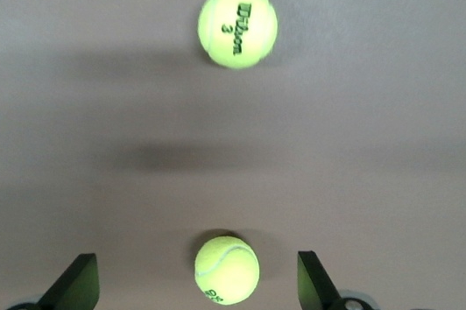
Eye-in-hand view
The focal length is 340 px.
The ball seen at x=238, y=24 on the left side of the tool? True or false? False.
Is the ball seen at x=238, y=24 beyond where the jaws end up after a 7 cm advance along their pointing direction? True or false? True.
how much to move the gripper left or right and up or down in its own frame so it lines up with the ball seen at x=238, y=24 2.6 cm right, 13.3 cm up.
